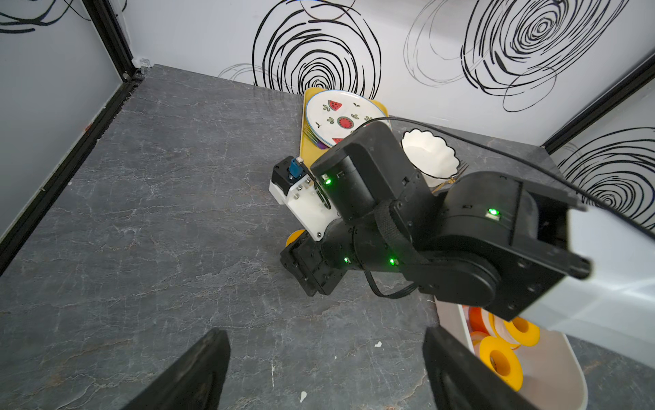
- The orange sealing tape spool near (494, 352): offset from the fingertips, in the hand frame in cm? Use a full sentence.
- Getting the fingertips onto the orange sealing tape spool near (494, 352) requires moving 23 cm to the right, 21 cm down and 13 cm forward.
